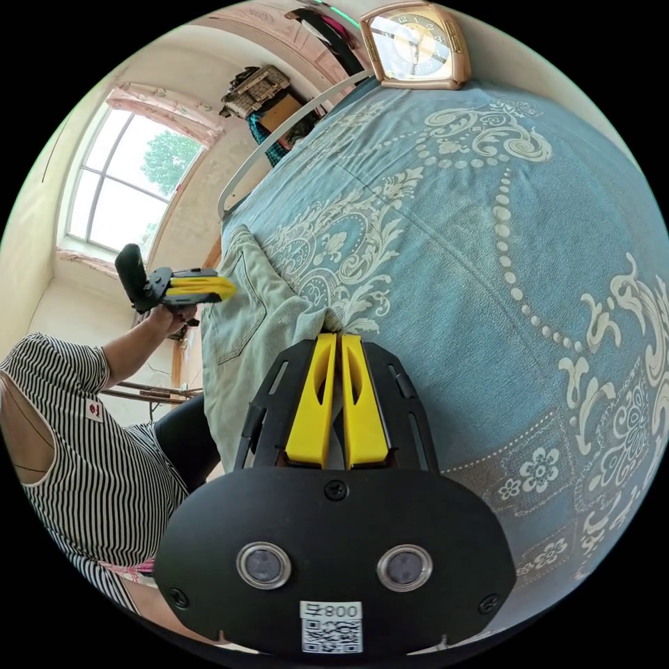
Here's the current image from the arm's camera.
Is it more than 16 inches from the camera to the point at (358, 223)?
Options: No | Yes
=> No
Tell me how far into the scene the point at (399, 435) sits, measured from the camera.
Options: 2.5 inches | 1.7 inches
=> 2.5 inches
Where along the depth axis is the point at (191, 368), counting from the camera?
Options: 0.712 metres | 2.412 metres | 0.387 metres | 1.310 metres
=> 2.412 metres
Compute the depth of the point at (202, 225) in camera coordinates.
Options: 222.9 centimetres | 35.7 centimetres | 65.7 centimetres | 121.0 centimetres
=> 222.9 centimetres
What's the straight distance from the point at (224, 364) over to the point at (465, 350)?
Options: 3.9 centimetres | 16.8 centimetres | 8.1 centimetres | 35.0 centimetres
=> 35.0 centimetres
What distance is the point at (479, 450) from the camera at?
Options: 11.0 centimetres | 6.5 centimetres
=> 11.0 centimetres
